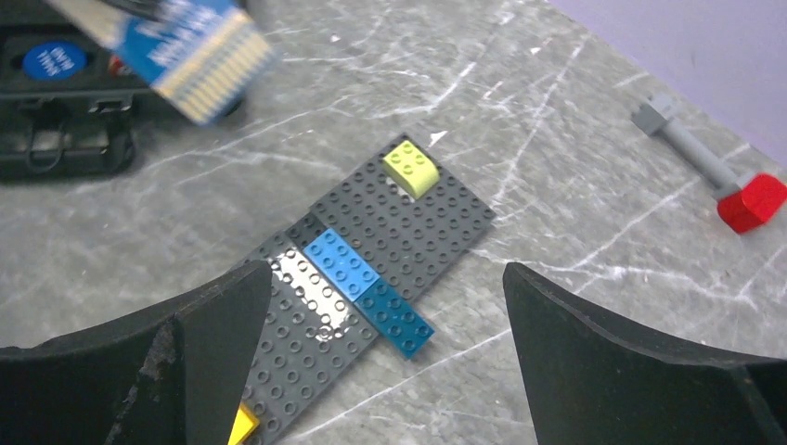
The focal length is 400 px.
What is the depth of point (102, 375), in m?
0.067
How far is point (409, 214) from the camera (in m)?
0.382
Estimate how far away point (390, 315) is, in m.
0.332
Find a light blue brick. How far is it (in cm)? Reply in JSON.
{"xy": [341, 263], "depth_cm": 34.5}
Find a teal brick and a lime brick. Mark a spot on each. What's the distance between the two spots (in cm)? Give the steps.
Teal brick: at (397, 317), depth ≈ 33.1 cm
Lime brick: at (411, 167), depth ≈ 37.5 cm
Gap in the image plane ≈ 13.0 cm
Depth gap = 37.5 − 33.1 = 4.4 cm
Total distance = √(gap in the image plane² + depth gap²) = √(13.0² + 4.4²) = 13.7 cm
